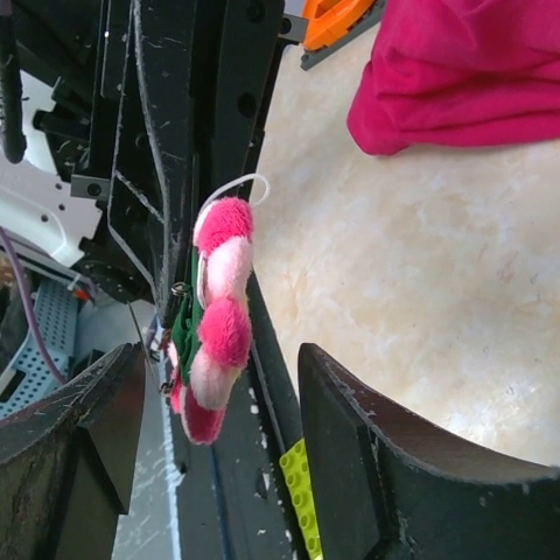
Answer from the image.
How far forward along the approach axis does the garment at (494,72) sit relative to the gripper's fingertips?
around 23.0 centimeters
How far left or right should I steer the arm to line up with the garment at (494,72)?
17.3 centimeters to the right
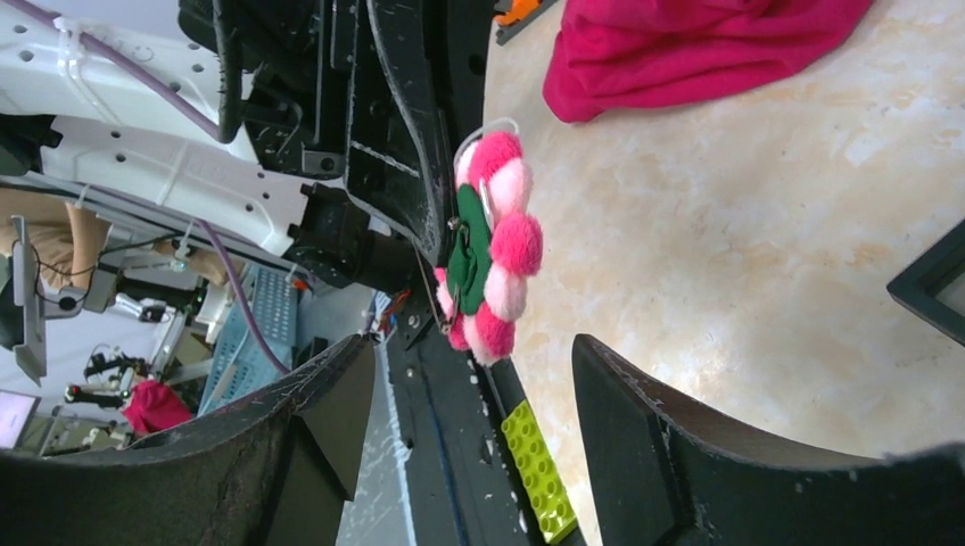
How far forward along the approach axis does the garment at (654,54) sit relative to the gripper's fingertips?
around 25.6 centimeters
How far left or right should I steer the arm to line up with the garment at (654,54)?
12.4 centimeters to the right
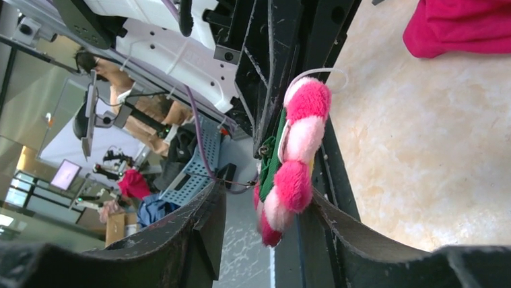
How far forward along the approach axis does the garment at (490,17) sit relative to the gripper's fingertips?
around 21.2 centimeters
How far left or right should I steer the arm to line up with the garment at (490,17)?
23.5 centimeters to the right
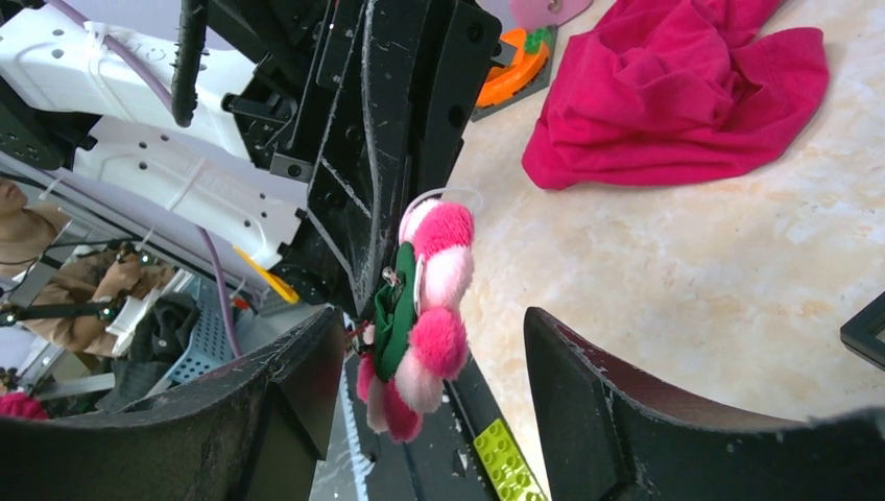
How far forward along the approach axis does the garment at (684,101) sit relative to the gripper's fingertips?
around 22.3 centimeters
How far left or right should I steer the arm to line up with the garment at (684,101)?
18.6 centimeters to the right
